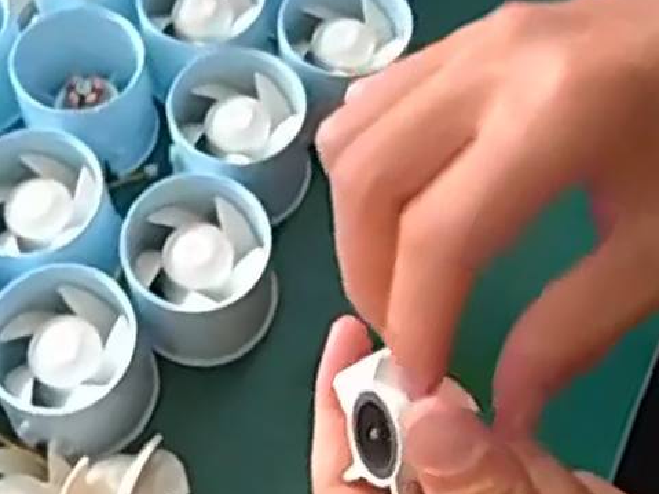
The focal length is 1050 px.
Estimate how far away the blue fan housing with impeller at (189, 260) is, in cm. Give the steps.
Edges: (198, 174), (198, 369)
True span ≈ 7.0 cm
Span in the image = 369 − 174 = 195 px
Depth = focal length × true span ÷ span in the image = 1050 × 7.0 ÷ 195 = 37.7 cm
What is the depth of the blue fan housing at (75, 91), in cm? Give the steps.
Edges: (109, 10), (110, 177)
True span ≈ 6.7 cm
Span in the image = √((110 − 109)² + (177 − 10)²) = 167 px
Depth = focal length × true span ÷ span in the image = 1050 × 6.7 ÷ 167 = 42.1 cm
